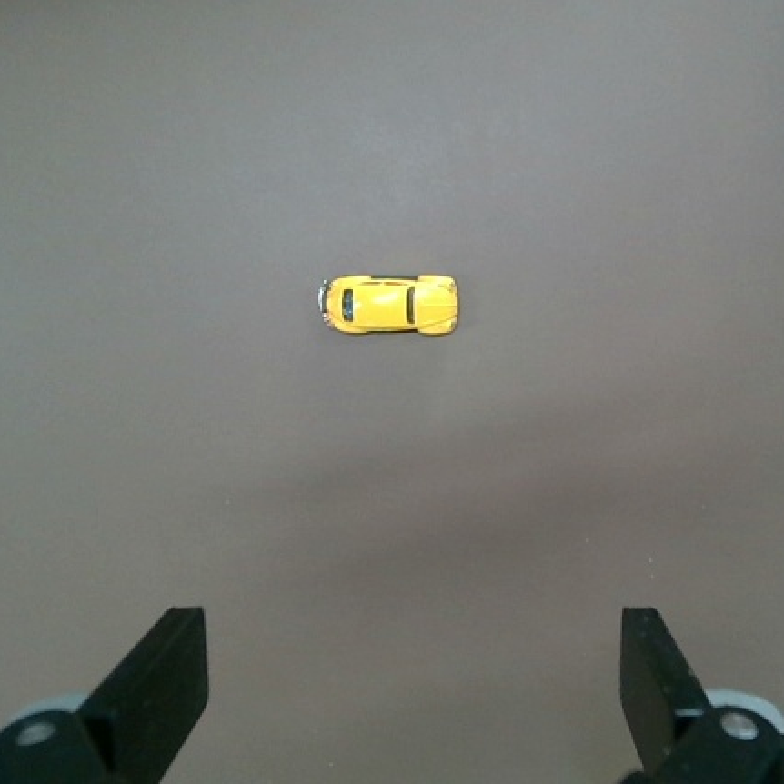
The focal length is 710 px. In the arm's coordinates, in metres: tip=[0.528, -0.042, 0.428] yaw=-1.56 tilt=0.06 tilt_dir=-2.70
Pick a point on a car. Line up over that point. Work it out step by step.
Car: pixel (388, 304)
Going straight down, the gripper lands at: (435, 357)
Offset right in the image ≈ -0.037 m
Offset up in the image ≈ 0.046 m
Image right, in the arm's axes = (cos(yaw), sin(yaw)) = (cos(-1.56), sin(-1.56)) = (0.011, -1.000)
Image up, in the arm's axes = (-sin(yaw), cos(yaw)) = (1.000, 0.011)
Move = offset right * image right + offset up * image up = -0.037 * (0.011, -1.000) + 0.046 * (1.000, 0.011) = (0.046, 0.038) m
Goal = tip + move = (0.528, -0.042) + (0.046, 0.038) = (0.574, -0.004) m
Length of the move = sqrt(0.046^2 + 0.038^2) = 0.060 m
Lined up before the move (within 0.02 m)? 0.060 >= 0.02, so no
